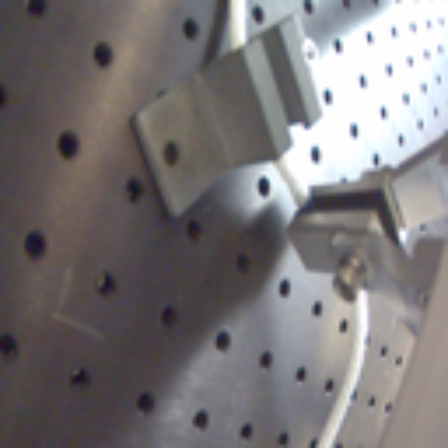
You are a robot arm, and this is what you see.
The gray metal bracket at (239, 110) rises 0.03 m from the table.
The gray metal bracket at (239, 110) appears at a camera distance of 0.12 m.
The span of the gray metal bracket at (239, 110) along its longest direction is 0.06 m.
